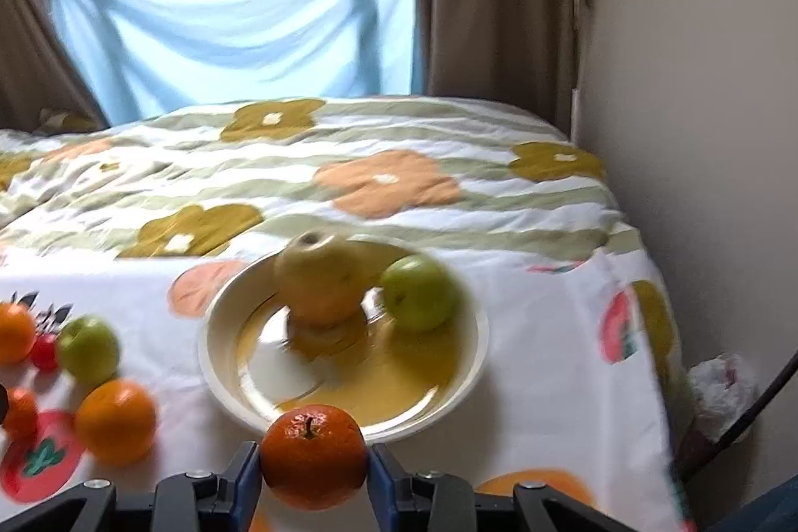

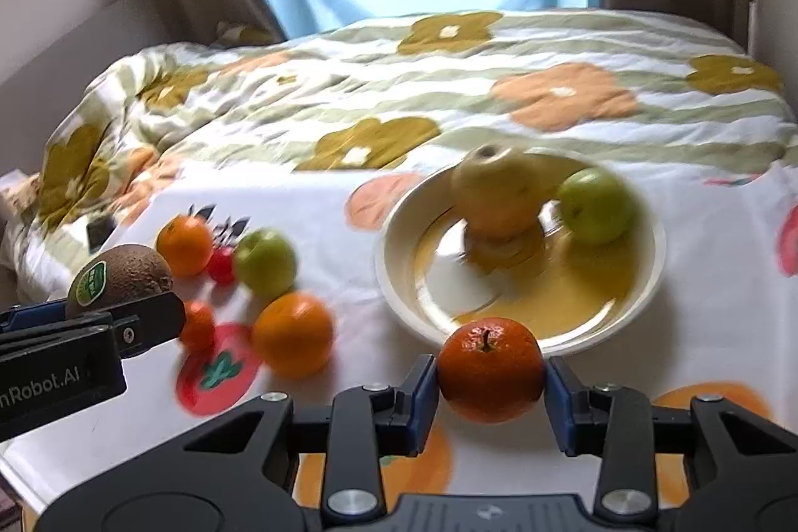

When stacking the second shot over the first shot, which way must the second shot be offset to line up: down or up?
down

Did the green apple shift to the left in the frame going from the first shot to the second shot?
no

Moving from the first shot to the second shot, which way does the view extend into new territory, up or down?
down

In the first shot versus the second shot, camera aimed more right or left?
right

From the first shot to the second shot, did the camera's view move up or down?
down

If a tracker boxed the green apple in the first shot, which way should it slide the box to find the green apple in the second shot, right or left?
right

